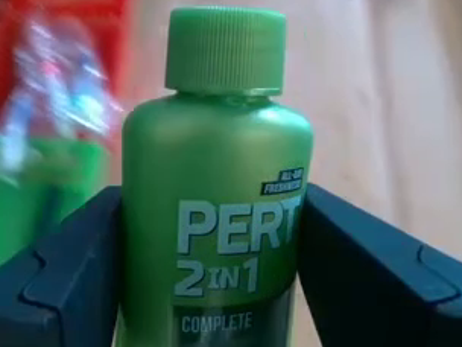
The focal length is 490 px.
Q1. With pixel rows counted downward from the top edge, which has the larger row number, the green bottle at (216, 148) or the cap at (227, 40)?
A1. The green bottle.

Q2. Treated as a south-up map, would the cap at (227, 40) lie to the north of the green bottle at (216, 148)?
A2. No.

